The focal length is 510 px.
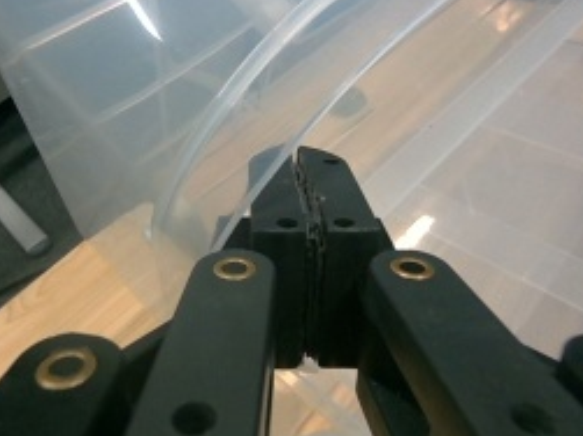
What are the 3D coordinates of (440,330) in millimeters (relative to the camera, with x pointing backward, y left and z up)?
(-67, -19, -14)

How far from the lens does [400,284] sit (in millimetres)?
77

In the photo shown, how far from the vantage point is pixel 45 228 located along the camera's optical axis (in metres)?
1.43

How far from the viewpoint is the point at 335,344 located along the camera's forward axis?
0.09 meters

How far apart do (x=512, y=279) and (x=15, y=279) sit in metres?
1.34

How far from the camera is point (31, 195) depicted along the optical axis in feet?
5.03

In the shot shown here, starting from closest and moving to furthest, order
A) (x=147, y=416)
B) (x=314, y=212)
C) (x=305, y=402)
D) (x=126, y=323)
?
(x=147, y=416), (x=314, y=212), (x=305, y=402), (x=126, y=323)

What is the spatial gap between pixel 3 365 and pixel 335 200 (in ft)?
1.19

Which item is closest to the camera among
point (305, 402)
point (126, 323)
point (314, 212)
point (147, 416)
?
point (147, 416)

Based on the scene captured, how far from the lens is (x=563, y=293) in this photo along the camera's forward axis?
1.038 ft

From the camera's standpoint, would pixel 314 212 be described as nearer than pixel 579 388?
No

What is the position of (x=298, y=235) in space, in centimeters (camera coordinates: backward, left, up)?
(-8.8, -0.1, -0.3)

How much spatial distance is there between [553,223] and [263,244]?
0.31m

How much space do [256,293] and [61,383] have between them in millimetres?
28

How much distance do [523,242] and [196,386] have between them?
32.3 cm

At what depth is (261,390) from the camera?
0.06 meters

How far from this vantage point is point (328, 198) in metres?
0.10

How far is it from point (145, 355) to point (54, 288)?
1.243 feet

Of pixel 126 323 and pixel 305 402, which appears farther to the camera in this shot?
pixel 126 323

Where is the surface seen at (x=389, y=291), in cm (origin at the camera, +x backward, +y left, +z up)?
(-7.5, -1.4, -1.1)

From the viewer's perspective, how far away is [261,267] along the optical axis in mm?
79

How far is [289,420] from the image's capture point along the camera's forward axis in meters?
0.30

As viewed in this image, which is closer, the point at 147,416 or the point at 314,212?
the point at 147,416
